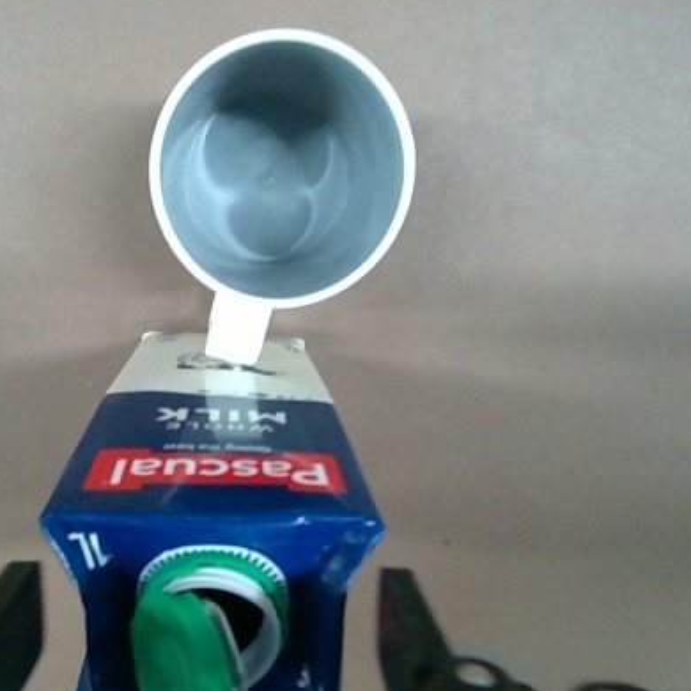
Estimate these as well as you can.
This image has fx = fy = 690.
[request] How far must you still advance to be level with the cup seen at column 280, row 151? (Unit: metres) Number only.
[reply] 0.14
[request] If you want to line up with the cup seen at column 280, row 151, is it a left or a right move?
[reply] right
